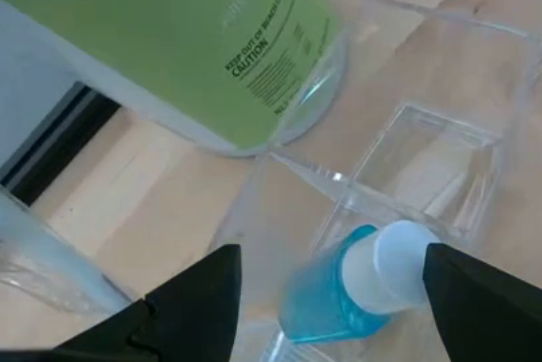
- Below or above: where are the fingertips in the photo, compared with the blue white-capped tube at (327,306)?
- Above
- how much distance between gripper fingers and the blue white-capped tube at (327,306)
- Around 33 mm
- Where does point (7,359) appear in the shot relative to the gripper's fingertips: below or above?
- Below
